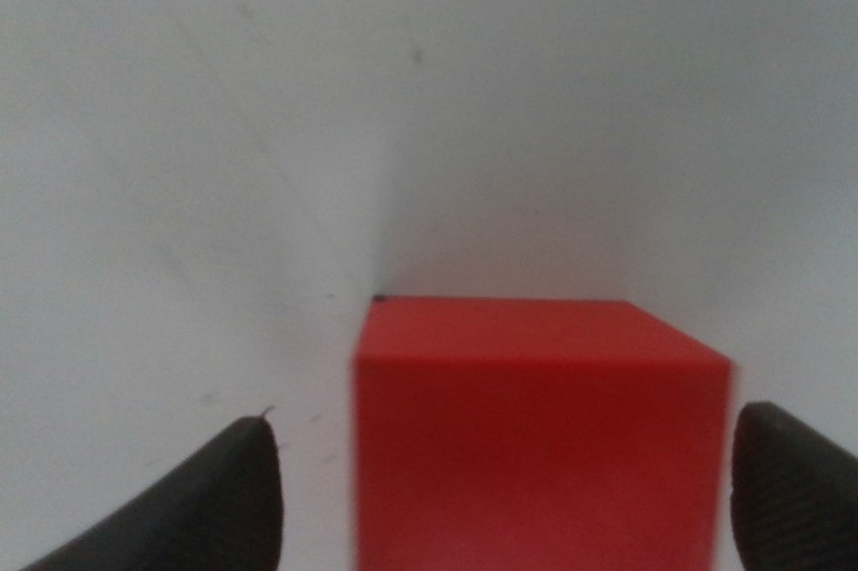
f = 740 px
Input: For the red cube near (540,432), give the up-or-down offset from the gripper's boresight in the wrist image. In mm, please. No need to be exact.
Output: up 9
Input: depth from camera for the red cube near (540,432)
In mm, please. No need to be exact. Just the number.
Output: 109
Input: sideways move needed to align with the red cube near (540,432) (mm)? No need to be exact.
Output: right 4
